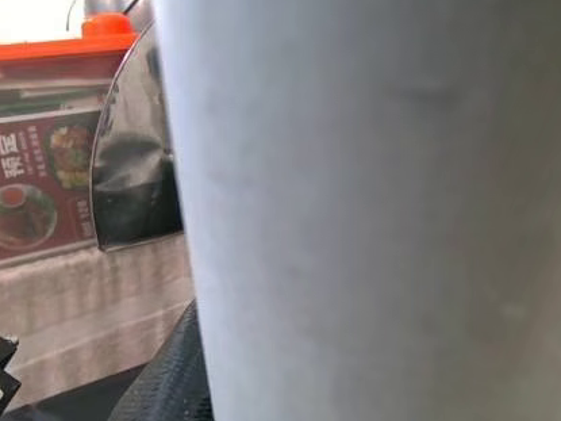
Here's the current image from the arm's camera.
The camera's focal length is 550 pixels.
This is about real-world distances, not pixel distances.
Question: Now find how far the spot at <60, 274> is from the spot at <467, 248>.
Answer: The straight-line distance between the spot at <467, 248> and the spot at <60, 274> is 67.6 centimetres.

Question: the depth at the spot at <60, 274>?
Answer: The spot at <60, 274> sits 65.8 centimetres from the camera.

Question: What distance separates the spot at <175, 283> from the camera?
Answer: The spot at <175, 283> appears at a camera distance of 74.2 centimetres.

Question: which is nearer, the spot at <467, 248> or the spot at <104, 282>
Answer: The nearer to the camera, of the spot at <467, 248> and the spot at <104, 282>, is the spot at <467, 248>.

